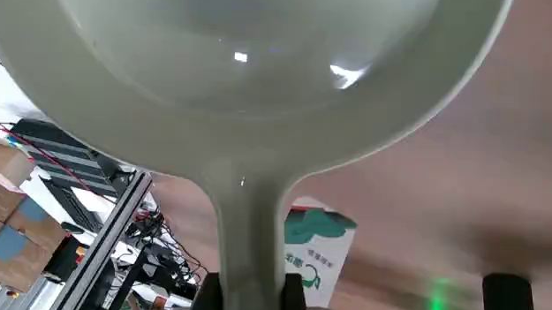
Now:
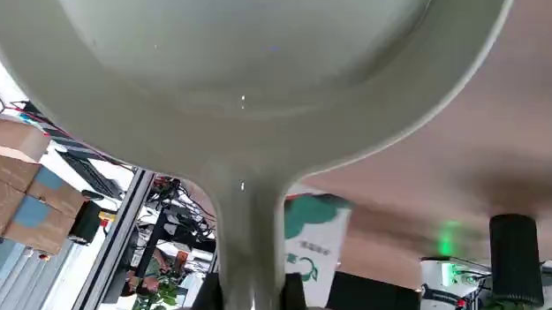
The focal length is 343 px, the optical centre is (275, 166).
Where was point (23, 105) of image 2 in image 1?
[11, 127]
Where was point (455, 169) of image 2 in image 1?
[446, 221]
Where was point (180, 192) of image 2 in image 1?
[163, 230]
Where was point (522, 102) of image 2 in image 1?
[513, 154]
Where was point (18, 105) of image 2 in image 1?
[5, 126]
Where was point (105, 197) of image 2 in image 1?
[85, 231]
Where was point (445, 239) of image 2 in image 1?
[436, 298]
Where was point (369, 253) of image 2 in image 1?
[357, 309]
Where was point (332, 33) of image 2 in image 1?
[316, 38]
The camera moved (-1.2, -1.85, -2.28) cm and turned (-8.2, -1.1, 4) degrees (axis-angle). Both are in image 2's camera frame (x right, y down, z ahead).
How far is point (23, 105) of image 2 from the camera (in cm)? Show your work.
Same point in image 1: (11, 127)
Lens distortion: small
With the camera's turn undone = (11, 127) rotated by (8.2, 1.1, -4) degrees = (12, 96)
Shift in x = 12 - 23 = -11 px
Pixels from centre = 12 - 275 = -263 px
Depth = (focal length * move right - pixels from centre * move ahead) / shift = (343 * (-1.2) - (-263) * (-2.28)) / (-11) = (-411.6 - 599.64) / (-11) = -1011.24 / (-11) = 91.9 cm
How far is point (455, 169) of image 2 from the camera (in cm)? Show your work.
Same point in image 1: (446, 221)
Lens distortion: small
With the camera's turn undone = (446, 221) rotated by (8.2, 1.1, -4) degrees = (454, 160)
Shift in y = 160 - 169 = -9 px, too small to triangulate
Estimated depth: about 70.2 cm
